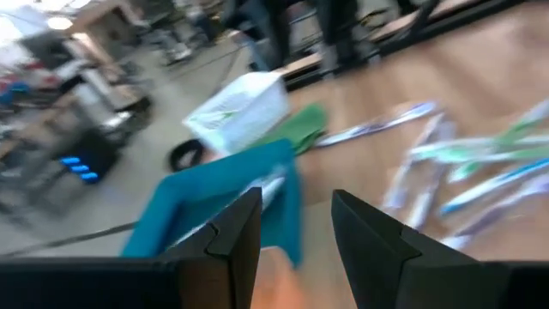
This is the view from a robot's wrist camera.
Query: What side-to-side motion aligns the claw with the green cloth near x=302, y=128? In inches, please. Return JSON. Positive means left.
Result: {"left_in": -1.5}
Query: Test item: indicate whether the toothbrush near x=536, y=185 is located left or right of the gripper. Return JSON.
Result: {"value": "right"}
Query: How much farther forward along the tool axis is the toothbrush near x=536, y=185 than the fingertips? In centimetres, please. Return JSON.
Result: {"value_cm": 14.7}
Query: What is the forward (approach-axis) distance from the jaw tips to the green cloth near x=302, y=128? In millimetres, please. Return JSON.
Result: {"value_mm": 419}
